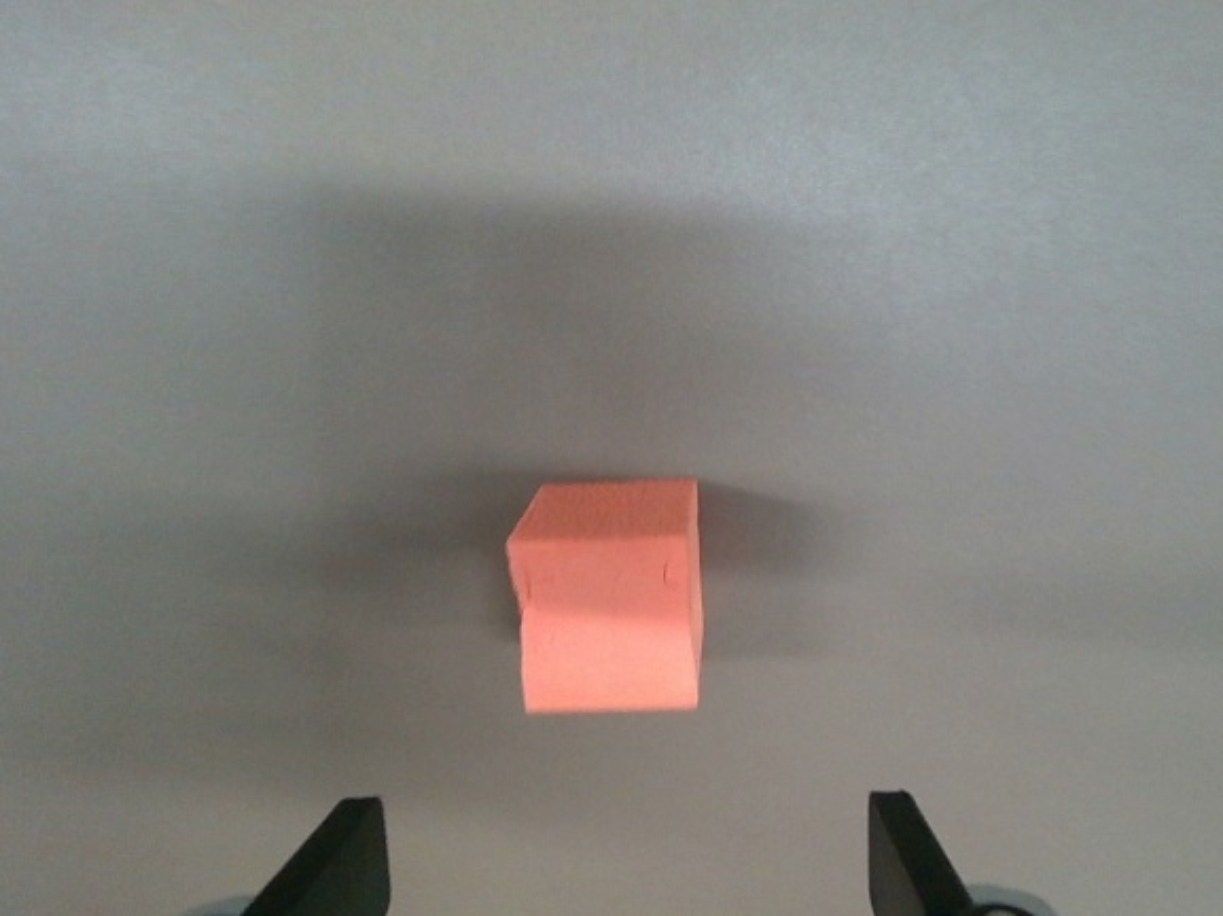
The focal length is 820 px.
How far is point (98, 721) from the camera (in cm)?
36.8
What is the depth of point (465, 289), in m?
0.30
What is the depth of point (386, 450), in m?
0.32
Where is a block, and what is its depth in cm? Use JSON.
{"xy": [609, 596], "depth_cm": 26.9}
